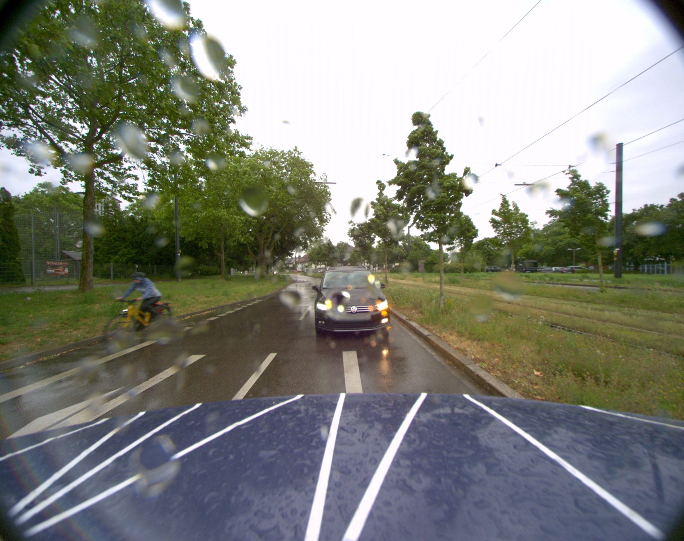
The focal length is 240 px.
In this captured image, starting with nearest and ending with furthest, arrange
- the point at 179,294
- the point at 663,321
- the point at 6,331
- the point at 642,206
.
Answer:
the point at 6,331, the point at 663,321, the point at 179,294, the point at 642,206

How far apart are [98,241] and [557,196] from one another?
1308 inches

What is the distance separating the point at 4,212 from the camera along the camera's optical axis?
13.6 meters

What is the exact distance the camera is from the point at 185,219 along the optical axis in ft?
64.3

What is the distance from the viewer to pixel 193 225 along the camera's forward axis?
63.6 feet

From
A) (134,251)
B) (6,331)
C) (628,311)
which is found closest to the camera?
(6,331)

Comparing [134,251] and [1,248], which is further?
[134,251]

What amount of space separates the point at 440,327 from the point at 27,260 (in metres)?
22.0

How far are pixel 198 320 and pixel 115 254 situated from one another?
17.7m

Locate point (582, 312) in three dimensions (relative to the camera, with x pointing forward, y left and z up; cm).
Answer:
(779, -776, -128)

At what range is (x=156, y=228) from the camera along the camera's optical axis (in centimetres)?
2353

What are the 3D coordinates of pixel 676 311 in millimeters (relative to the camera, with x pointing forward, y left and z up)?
(7648, -10611, -1212)

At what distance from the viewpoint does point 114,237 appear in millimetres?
20078

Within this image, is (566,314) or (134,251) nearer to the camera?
(566,314)

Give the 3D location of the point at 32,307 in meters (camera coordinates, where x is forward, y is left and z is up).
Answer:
(7.85, 10.18, -1.13)

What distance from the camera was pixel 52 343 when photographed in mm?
5367

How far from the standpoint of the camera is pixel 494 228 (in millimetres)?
17898

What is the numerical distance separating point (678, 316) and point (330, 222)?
3071 centimetres

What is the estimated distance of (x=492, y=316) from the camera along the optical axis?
23.0 feet

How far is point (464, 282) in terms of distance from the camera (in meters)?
19.7

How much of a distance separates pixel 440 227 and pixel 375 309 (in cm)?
324

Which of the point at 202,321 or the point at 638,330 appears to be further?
the point at 202,321

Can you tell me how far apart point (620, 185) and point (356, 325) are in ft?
91.9
